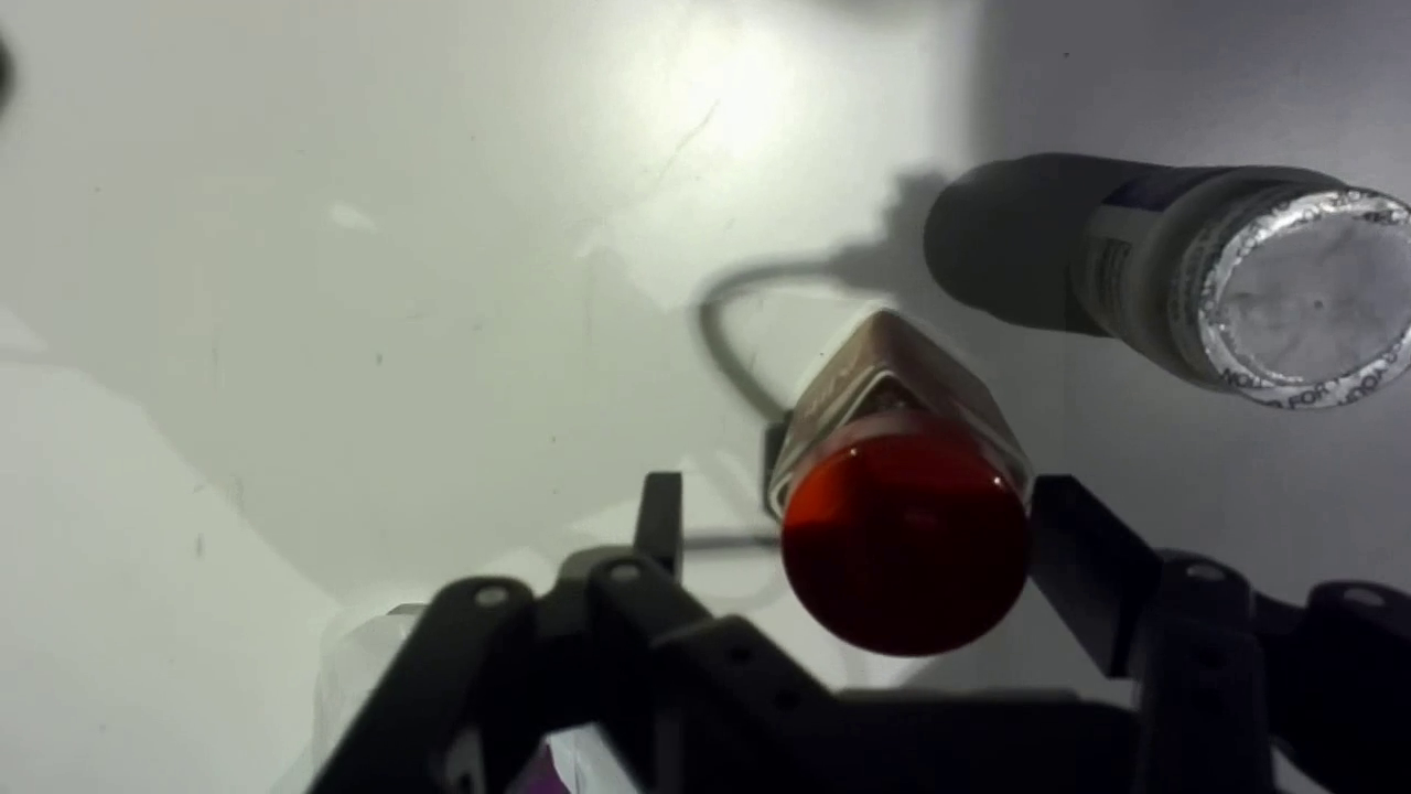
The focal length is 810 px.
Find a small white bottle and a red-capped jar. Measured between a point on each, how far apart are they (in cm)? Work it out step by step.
Small white bottle: at (1241, 268), depth ≈ 14.1 cm
Red-capped jar: at (904, 475), depth ≈ 13.9 cm
Gap in the image plane ≈ 7.0 cm
Depth gap = 14.1 - 13.9 = 0.2 cm
Distance = √(gap in the image plane² + depth gap²) = √(7.0² + 0.2²) = 7.0 cm
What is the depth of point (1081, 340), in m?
0.228
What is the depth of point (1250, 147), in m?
0.207
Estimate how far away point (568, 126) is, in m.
0.239
